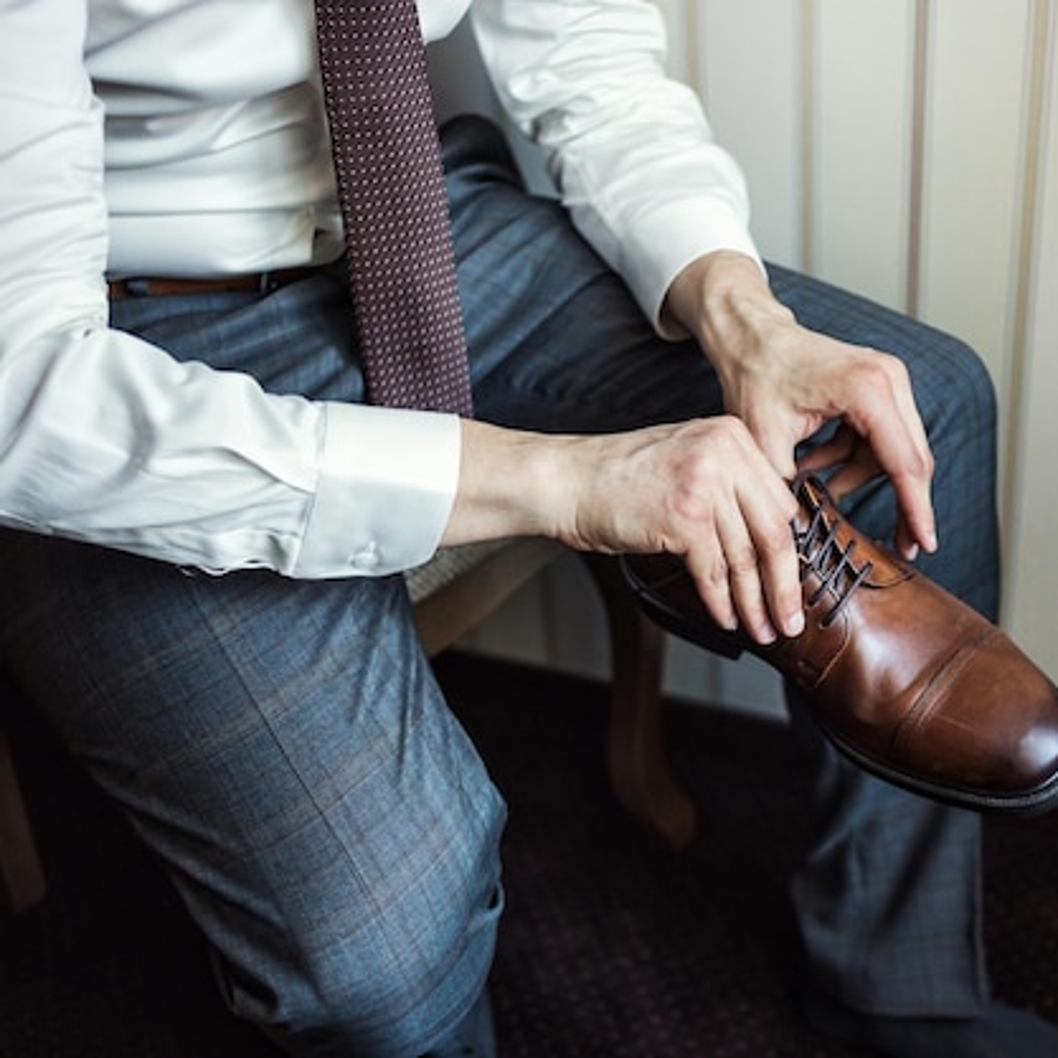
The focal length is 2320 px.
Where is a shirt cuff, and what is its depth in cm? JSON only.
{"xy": [379, 490], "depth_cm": 117.6}
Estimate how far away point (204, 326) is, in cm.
130.6
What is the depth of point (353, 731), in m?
1.225
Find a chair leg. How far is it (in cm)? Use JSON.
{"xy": [638, 714], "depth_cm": 170.9}
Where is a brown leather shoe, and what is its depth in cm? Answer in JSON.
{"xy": [896, 671], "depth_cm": 125.9}
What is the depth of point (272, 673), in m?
1.217
